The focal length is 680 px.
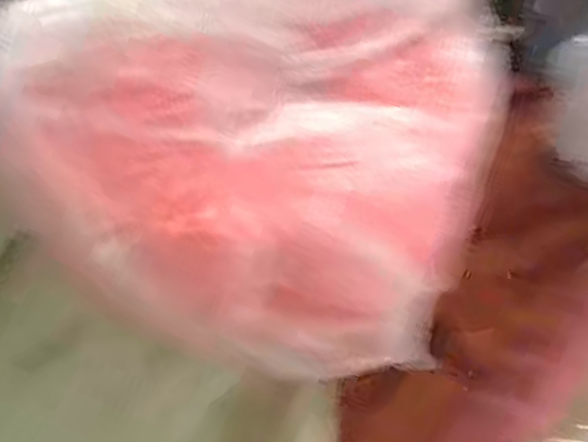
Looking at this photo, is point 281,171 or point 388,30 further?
point 388,30

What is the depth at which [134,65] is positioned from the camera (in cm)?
32.8

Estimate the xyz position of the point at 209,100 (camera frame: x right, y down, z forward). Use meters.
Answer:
(-0.041, -0.058, 0.336)

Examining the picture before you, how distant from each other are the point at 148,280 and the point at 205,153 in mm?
74

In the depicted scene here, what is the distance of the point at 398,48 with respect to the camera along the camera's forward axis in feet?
1.29

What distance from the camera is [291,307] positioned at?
1.155 feet

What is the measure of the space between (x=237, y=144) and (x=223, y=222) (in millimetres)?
39

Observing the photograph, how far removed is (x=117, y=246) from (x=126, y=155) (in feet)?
0.16

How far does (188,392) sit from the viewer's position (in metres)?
0.41

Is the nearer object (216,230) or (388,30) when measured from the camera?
(216,230)

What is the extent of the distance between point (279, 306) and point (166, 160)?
0.09m

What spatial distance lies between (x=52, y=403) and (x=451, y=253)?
25.7cm

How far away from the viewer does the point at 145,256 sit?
0.35 metres

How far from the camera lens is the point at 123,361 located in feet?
1.40

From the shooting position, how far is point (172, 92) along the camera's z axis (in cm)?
33.1

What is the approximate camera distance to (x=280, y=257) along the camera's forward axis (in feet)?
1.14

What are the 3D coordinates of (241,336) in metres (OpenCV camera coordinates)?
(-0.027, 0.059, 0.345)

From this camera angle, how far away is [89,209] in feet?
1.15

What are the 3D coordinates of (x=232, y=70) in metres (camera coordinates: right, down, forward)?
(-0.031, -0.076, 0.353)

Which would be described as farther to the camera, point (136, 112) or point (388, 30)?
point (388, 30)

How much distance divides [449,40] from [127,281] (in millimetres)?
235
